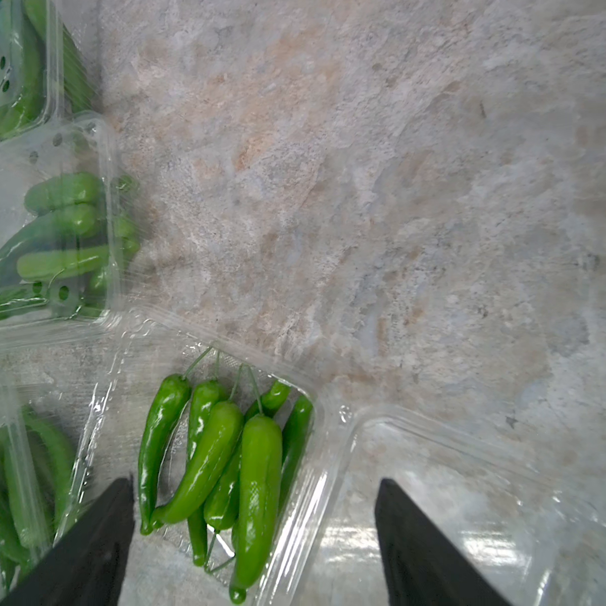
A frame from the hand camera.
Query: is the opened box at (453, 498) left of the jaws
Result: no
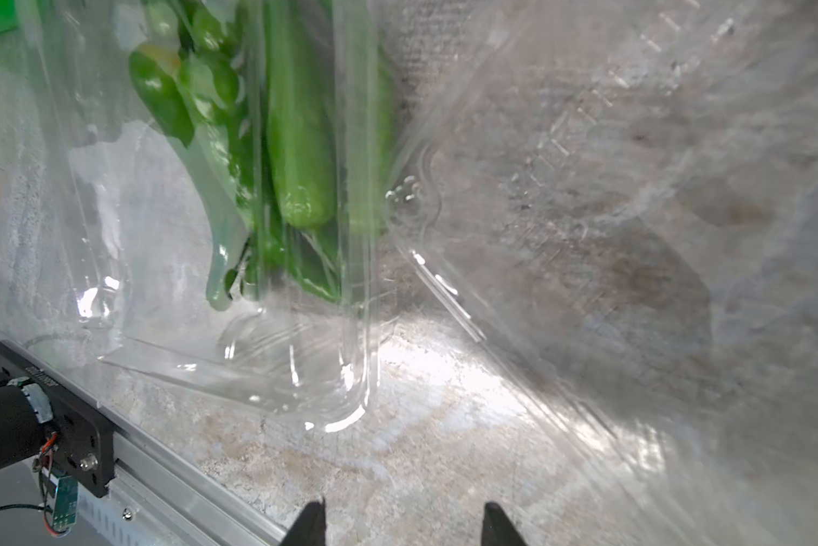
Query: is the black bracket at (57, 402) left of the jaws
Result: yes
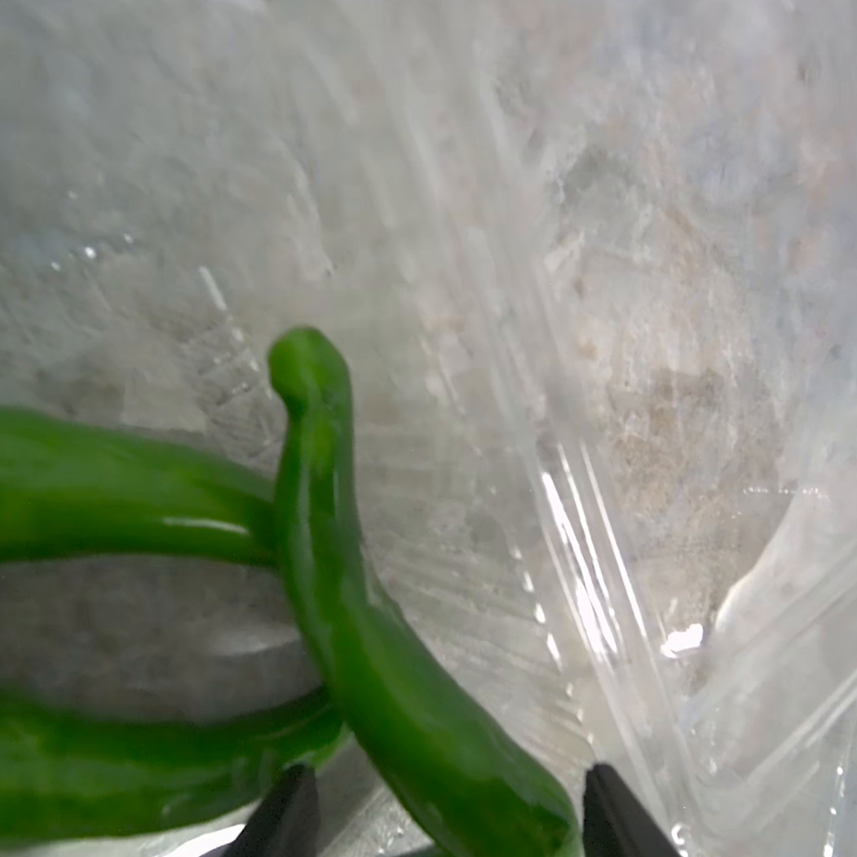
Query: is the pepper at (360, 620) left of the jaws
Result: yes
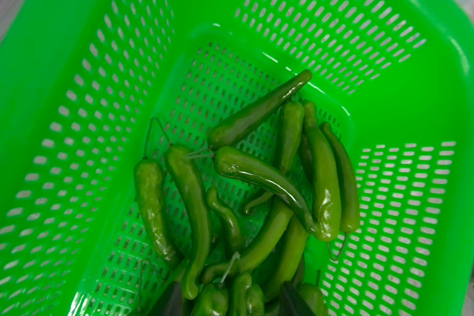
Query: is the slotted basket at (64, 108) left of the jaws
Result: yes
